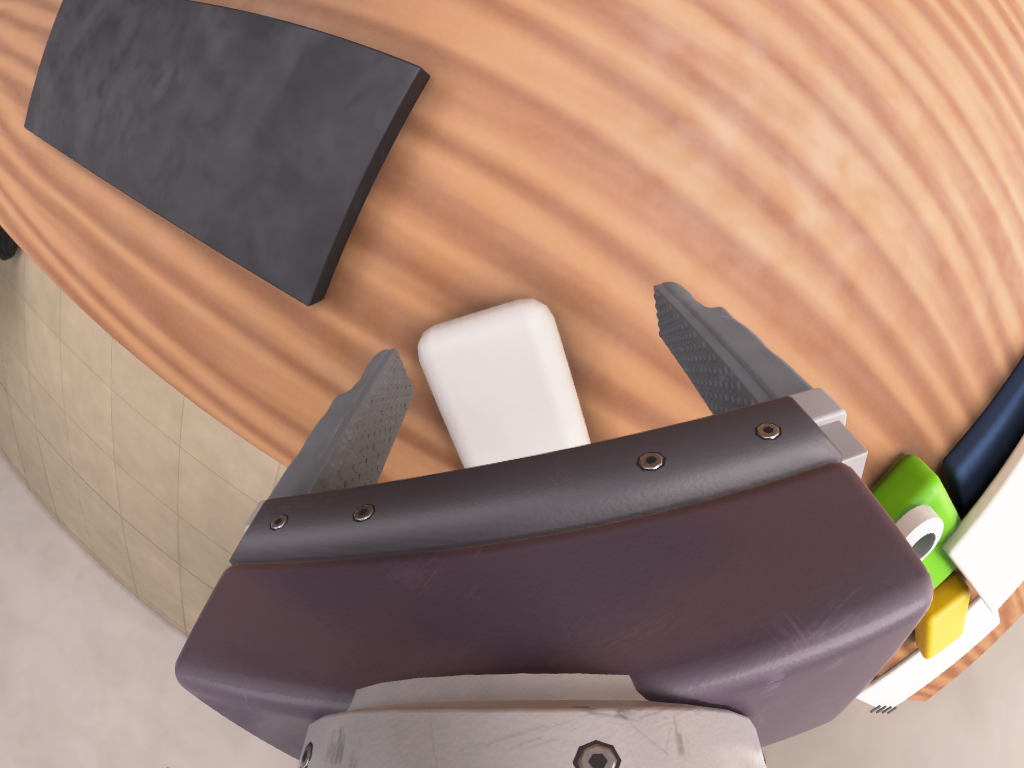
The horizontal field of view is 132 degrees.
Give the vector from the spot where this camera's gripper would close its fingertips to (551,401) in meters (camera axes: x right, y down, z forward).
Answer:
(0.017, 0.029, 0.083)

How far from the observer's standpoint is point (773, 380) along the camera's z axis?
9.2cm

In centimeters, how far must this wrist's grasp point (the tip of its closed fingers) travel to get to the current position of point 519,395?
8.7

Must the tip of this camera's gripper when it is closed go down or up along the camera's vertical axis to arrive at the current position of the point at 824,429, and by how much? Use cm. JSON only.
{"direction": "down", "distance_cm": 2.7}

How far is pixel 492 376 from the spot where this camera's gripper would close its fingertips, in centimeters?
8.3

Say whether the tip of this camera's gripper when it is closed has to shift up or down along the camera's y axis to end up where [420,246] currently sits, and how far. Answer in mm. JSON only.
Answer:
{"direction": "up", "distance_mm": 70}

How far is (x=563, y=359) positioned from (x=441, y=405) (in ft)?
0.27

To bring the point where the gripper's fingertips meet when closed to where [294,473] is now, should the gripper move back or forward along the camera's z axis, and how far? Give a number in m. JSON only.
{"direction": "back", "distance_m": 0.071}

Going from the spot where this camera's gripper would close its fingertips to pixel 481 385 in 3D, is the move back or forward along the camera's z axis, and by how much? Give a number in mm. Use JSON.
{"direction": "forward", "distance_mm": 83}

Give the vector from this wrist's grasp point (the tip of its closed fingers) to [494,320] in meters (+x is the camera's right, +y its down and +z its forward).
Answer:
(-0.017, -0.019, 0.072)

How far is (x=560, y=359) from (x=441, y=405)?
0.266 ft

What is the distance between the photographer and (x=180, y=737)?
4.983 feet

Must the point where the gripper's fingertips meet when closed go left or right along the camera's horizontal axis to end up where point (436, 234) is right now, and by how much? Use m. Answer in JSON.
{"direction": "left", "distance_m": 0.055}

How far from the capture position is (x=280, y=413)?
0.34 metres

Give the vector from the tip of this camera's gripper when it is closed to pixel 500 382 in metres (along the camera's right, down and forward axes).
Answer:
(-0.014, 0.017, 0.081)

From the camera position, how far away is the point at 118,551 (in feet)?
6.02

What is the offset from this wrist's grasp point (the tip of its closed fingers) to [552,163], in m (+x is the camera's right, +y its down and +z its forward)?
(0.018, -0.114, 0.059)

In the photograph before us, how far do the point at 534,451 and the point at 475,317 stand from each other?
0.09 m

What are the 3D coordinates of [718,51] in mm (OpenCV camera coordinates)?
(128, -207, 200)

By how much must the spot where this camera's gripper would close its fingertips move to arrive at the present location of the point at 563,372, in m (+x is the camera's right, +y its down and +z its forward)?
(0.024, 0.011, 0.082)
